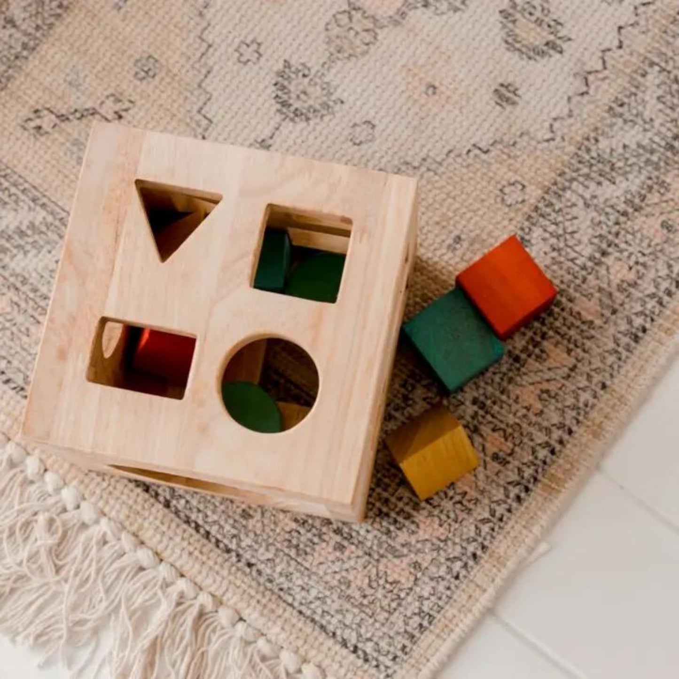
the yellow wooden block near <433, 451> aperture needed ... 3 cm.
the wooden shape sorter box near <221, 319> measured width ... 15 cm.
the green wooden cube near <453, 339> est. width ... 3 cm.
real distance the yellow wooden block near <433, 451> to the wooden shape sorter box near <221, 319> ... 14 cm.
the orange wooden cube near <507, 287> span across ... 3 cm.
